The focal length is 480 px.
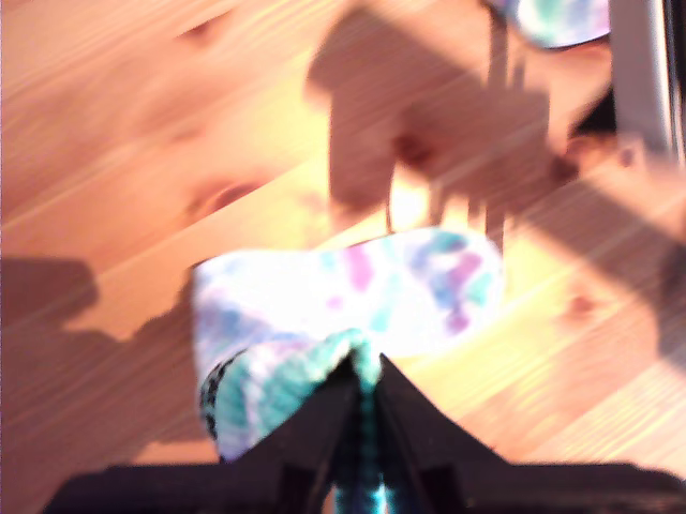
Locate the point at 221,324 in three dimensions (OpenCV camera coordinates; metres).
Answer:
(-0.076, 0.034, 0.278)

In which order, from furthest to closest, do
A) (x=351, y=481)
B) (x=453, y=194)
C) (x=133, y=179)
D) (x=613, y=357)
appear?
(x=613, y=357)
(x=453, y=194)
(x=133, y=179)
(x=351, y=481)

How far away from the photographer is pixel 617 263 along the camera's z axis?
0.33m

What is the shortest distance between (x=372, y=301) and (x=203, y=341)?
0.10 metres

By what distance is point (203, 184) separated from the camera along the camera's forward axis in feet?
0.90

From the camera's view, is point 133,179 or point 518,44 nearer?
point 133,179

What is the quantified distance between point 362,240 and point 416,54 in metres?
0.12

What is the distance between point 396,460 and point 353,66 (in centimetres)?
25.0

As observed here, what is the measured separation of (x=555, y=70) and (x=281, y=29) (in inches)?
6.87

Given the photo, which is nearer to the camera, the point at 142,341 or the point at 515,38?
the point at 142,341

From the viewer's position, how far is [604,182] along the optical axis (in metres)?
0.32

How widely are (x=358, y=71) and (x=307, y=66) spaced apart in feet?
0.10

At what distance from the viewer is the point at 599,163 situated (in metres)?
0.32

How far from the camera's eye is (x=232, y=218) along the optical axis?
27.9 cm

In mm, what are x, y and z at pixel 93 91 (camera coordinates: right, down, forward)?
(-140, -94, 262)

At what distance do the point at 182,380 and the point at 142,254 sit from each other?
0.07 m

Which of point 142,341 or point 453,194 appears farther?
point 453,194

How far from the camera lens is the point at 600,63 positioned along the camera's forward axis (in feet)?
1.05

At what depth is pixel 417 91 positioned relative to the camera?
11.68 inches

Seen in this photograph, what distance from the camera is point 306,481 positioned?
68mm

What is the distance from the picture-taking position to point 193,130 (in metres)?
0.27

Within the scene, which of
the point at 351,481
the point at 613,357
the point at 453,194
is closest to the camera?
the point at 351,481

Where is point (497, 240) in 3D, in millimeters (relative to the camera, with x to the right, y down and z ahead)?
(92, -17, 311)
